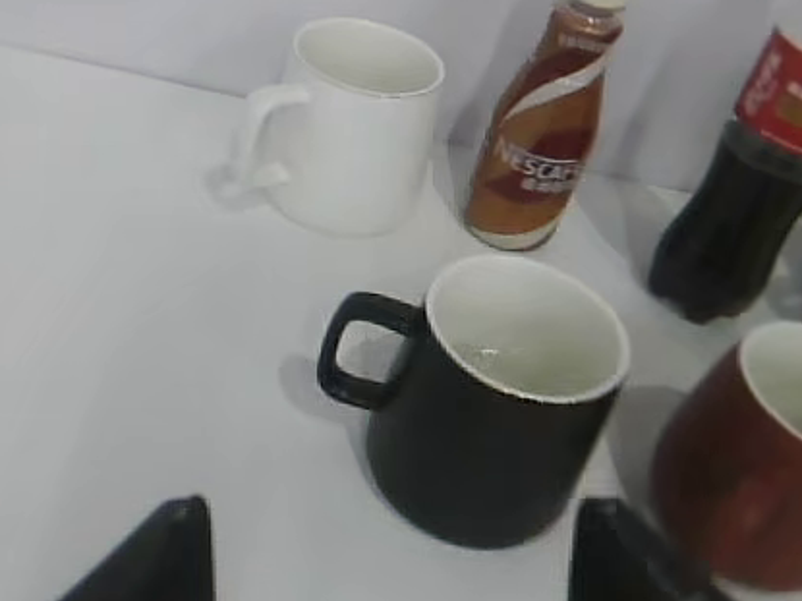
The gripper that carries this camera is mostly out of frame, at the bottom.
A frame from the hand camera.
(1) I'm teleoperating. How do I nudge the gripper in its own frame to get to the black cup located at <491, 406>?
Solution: Right: 3.9 centimeters, down: 7.4 centimeters, forward: 19.8 centimeters
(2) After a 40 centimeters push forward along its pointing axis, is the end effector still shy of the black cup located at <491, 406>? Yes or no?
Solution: No
